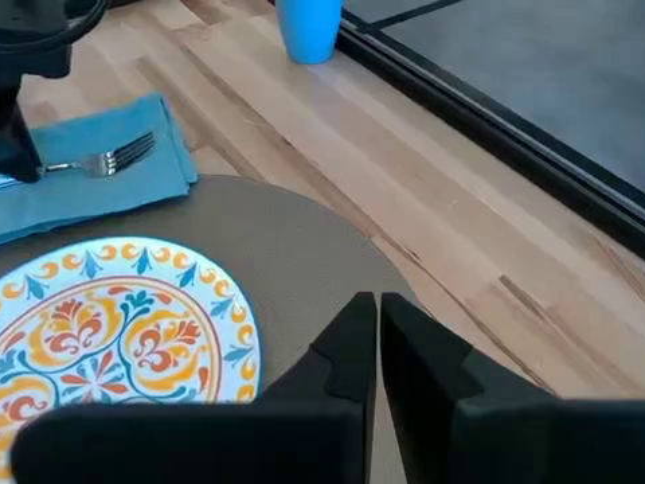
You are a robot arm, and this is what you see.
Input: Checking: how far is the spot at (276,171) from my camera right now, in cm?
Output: That's 38.7 cm.
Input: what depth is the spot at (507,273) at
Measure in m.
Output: About 0.320 m.
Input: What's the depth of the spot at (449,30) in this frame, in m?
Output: I'd estimate 2.261 m.
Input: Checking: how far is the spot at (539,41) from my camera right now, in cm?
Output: Approximately 220.3 cm.
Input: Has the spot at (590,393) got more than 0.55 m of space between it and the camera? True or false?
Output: False.
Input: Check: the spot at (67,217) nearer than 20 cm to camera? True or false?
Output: False.
